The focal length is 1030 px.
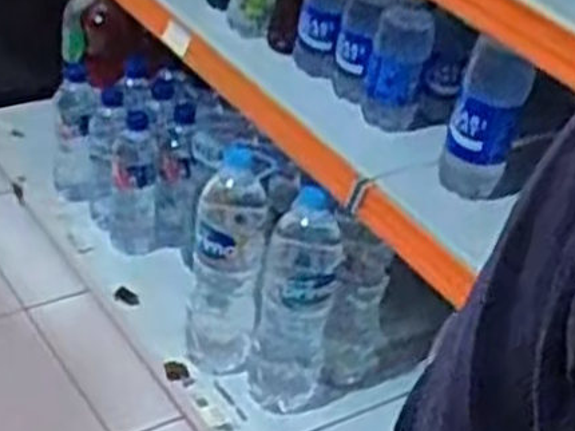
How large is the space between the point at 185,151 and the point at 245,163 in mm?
251

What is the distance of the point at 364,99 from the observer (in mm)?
1138

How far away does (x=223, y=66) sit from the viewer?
4.139ft

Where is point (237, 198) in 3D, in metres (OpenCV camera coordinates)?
(-0.062, -0.020, 1.262)

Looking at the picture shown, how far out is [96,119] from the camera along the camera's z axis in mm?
1508

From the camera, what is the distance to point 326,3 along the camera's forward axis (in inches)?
45.24

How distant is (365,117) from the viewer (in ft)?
3.764

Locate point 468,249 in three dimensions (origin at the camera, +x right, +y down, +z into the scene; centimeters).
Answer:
(19.1, 3.6, 110.3)

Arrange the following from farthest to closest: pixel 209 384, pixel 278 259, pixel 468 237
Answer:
pixel 209 384 > pixel 278 259 > pixel 468 237

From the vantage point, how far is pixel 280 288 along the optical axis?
4.076ft

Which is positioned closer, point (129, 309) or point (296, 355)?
point (296, 355)

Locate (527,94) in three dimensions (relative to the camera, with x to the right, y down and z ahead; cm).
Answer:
(23.2, -11.7, 102.0)

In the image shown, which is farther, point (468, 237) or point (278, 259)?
point (278, 259)

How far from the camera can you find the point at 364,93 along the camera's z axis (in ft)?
3.714

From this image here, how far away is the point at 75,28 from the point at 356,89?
613mm

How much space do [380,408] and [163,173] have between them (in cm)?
45.7

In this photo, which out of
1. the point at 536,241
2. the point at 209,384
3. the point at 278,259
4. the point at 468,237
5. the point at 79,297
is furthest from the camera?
the point at 79,297

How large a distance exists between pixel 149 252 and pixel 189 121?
226mm

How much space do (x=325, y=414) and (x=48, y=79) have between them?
4.331 ft

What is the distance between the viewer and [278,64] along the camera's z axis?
127.1cm

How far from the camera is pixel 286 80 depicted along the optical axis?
127.8 cm

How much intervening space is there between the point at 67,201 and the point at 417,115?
0.702 metres

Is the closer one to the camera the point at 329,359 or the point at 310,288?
the point at 310,288
